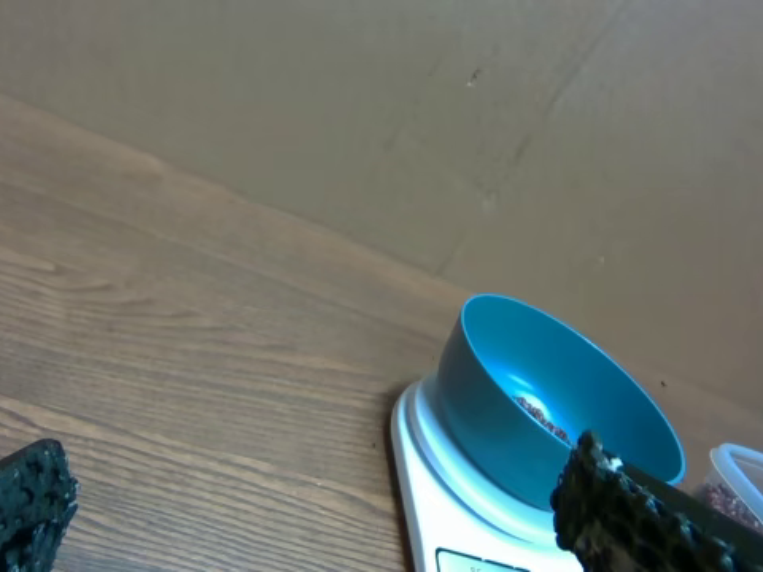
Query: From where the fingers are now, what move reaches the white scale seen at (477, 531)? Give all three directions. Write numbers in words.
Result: right: nine centimetres, down: twenty centimetres and forward: fourteen centimetres
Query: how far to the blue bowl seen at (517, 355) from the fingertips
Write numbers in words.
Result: thirty-seven centimetres
